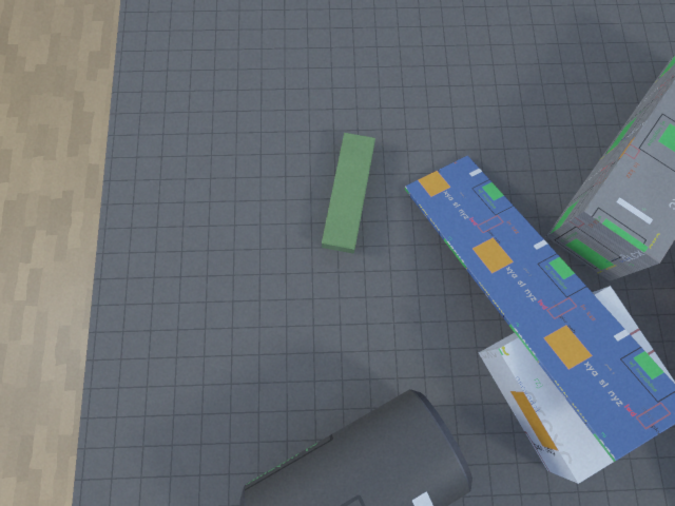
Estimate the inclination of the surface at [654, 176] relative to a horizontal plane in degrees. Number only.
0
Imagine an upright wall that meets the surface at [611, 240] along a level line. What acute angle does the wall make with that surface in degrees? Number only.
0
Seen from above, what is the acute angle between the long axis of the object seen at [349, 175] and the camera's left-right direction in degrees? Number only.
79
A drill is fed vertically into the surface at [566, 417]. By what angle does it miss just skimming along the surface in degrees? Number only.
90
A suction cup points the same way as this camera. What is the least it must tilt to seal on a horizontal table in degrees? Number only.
15
